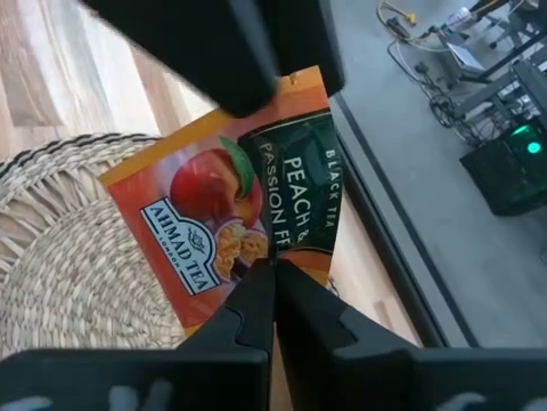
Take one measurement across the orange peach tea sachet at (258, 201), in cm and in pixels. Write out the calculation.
Physical size: about 6.8 cm
Endpoints: (145, 255), (339, 164)
Apparent size = sqrt((339 - 145)^2 + (255 - 164)^2) = 214 px
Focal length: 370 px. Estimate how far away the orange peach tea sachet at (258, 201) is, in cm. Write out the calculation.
Depth = focal length * physical size / apparent size = 370 * 6.8 / 214 = 11.8 cm
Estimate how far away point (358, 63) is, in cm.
241.4
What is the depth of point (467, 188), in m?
2.34
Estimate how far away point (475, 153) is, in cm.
236.8
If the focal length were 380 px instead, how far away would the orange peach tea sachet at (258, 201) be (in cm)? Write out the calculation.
Depth = focal length * physical size / apparent size = 380 * 6.8 / 214 = 12.1 cm
